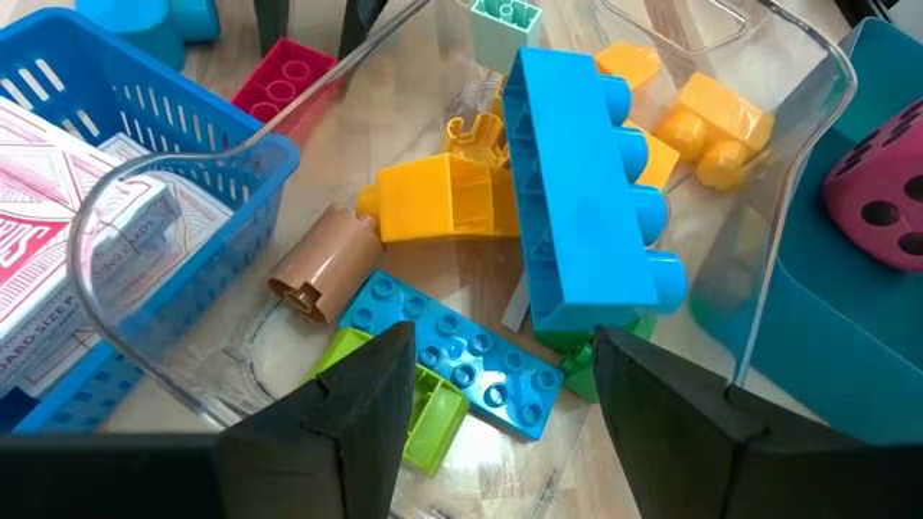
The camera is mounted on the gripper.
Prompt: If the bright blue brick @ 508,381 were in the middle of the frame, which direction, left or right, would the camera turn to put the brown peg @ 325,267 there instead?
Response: left

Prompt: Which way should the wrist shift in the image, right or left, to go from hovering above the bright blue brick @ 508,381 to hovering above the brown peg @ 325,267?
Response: left

